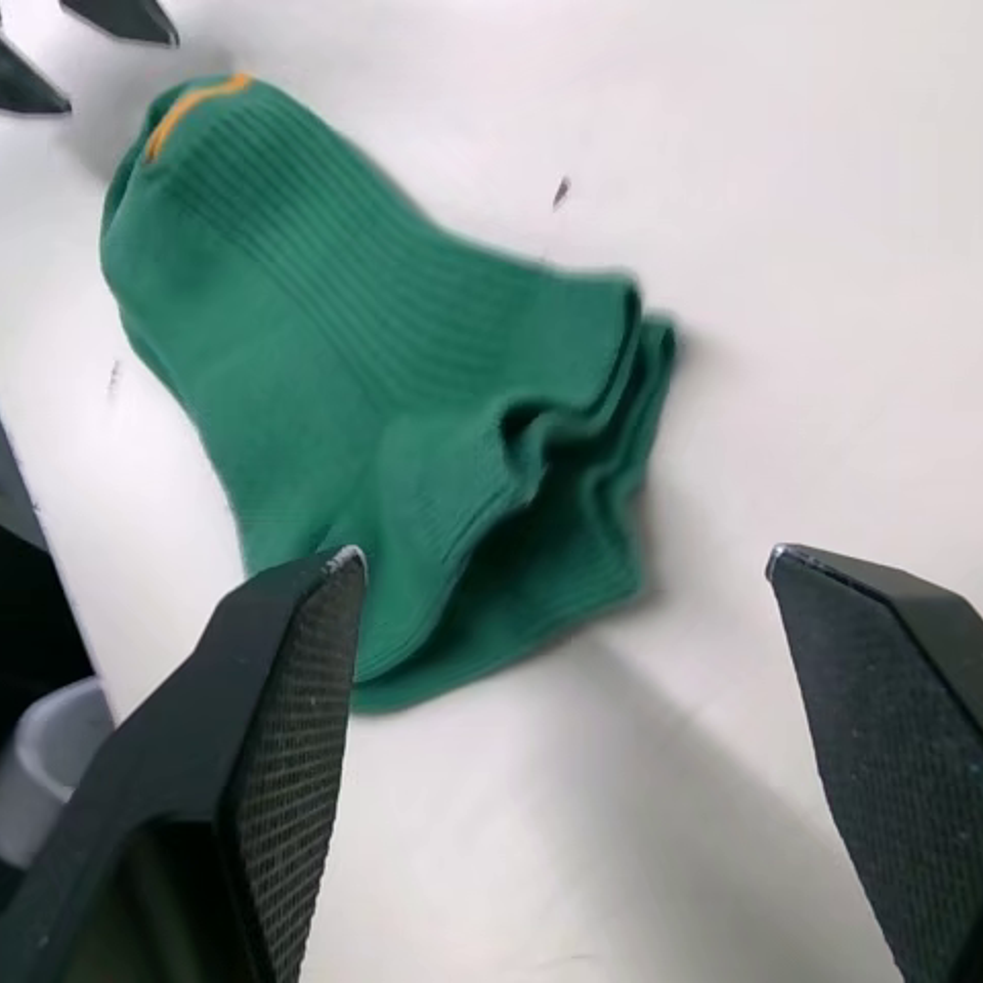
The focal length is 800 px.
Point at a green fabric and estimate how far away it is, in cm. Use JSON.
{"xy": [431, 400], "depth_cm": 17.1}
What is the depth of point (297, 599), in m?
0.08
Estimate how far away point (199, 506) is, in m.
0.20
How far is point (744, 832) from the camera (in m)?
0.12
